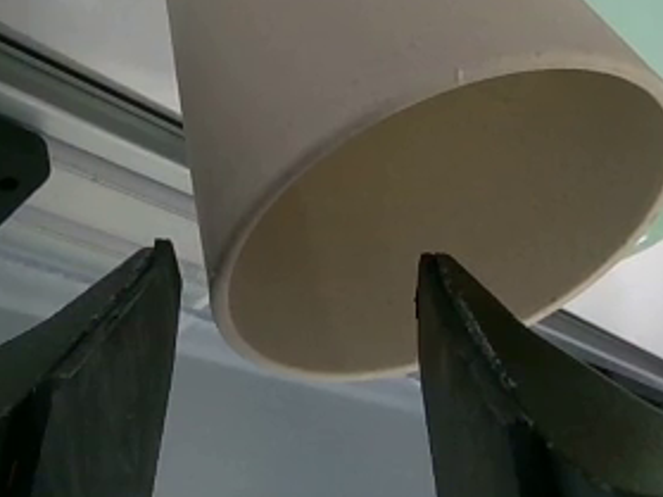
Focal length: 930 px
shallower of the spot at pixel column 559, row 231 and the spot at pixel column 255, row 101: the spot at pixel column 255, row 101
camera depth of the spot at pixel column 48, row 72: 27 centimetres
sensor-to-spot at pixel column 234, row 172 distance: 13 centimetres
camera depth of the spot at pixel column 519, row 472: 7 centimetres
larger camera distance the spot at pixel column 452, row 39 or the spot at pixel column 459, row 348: the spot at pixel column 452, row 39
